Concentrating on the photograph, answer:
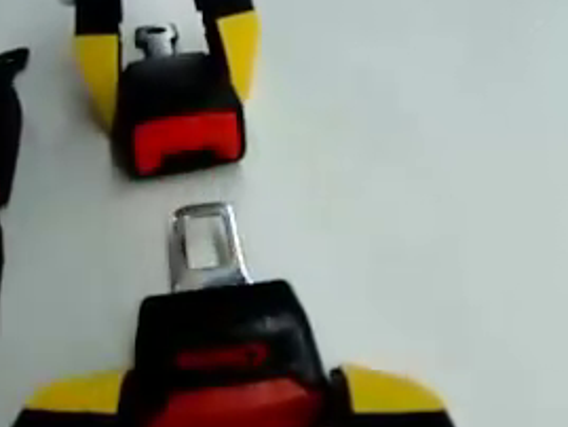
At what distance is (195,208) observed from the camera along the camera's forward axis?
16.4 cm

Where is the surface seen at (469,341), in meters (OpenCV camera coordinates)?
(0.066, 0.045, 0.143)

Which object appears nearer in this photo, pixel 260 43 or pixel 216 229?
pixel 216 229

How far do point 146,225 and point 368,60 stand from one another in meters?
0.179

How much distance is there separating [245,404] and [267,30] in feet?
0.829

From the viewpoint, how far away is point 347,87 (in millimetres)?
242

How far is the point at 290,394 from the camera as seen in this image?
4.07 inches

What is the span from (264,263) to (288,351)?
0.171 ft

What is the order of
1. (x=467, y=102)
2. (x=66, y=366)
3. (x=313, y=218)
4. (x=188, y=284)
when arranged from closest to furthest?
1. (x=66, y=366)
2. (x=188, y=284)
3. (x=313, y=218)
4. (x=467, y=102)

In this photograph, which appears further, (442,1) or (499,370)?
(442,1)

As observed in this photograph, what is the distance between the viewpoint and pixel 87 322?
13.5cm

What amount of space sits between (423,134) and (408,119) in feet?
0.043

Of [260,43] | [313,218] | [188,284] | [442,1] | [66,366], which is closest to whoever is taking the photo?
[66,366]

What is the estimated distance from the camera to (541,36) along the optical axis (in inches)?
13.47

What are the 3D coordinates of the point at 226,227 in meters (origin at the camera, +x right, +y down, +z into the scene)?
(-0.020, 0.005, 0.160)

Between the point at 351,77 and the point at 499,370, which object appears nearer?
the point at 499,370

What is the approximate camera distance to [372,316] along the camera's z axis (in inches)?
5.83

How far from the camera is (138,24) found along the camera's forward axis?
286mm

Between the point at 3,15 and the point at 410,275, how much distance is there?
37.6cm

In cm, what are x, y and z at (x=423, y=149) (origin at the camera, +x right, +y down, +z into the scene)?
(6.9, -3.0, 21.1)

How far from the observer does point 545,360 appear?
0.453 ft

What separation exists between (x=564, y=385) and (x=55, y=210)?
21.1cm

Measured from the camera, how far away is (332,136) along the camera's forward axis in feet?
0.694
